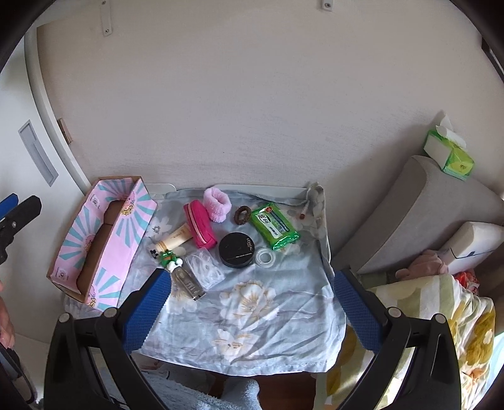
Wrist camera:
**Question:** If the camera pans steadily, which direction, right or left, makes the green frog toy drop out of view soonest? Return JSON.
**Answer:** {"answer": "right"}

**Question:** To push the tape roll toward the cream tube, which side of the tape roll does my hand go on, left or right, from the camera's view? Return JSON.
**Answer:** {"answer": "right"}

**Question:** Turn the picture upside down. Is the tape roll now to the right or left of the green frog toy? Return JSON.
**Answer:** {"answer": "left"}

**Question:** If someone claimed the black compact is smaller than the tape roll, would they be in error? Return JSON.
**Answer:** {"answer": "yes"}

